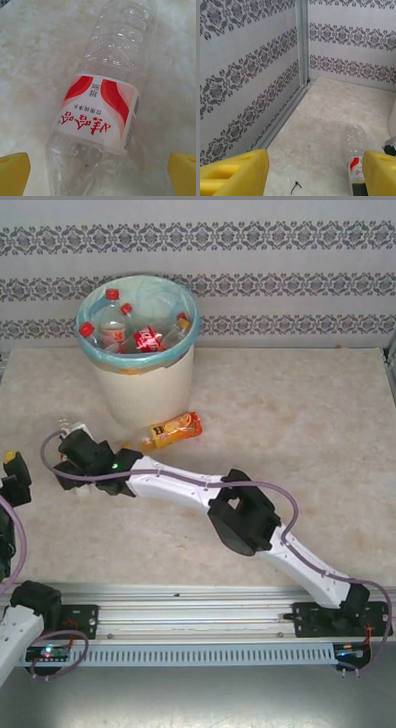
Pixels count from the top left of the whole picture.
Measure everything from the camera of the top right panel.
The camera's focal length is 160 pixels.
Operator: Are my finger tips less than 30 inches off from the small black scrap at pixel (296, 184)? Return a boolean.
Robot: True
